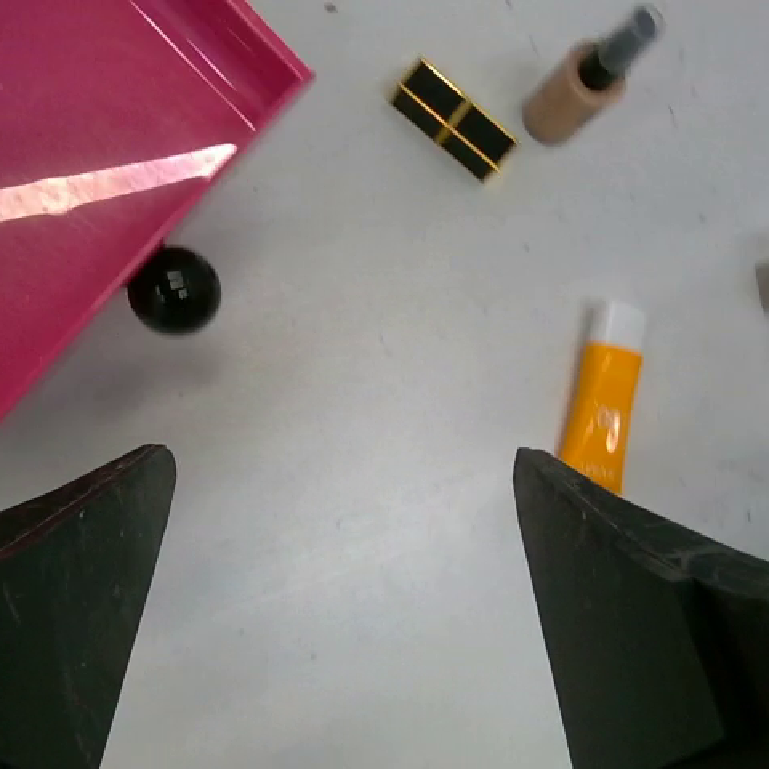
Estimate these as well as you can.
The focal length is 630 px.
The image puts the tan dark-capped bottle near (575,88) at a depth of 13 inches.
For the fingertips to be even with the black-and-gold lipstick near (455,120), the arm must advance 10 inches.
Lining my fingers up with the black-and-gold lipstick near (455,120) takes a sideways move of 2 inches to the right.
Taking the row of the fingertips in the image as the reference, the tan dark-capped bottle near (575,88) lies above it.
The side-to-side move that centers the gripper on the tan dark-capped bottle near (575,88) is 5 inches to the right.
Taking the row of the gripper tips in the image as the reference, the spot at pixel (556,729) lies below it.
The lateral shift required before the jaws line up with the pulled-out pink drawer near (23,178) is 4 inches to the left.
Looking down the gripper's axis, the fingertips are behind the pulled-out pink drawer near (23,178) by 4 inches.
